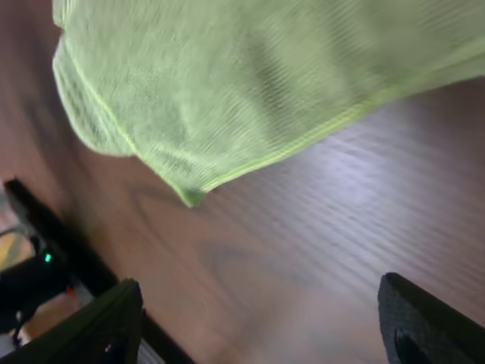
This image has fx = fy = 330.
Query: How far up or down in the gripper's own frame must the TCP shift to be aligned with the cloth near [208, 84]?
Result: Shift 48 mm up.
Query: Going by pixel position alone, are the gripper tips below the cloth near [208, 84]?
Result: Yes.
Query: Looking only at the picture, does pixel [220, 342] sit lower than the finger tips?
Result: Yes.
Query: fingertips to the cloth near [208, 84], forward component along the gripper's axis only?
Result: 89 mm or so.
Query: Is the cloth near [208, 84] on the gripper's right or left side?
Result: Going by the photo, left.
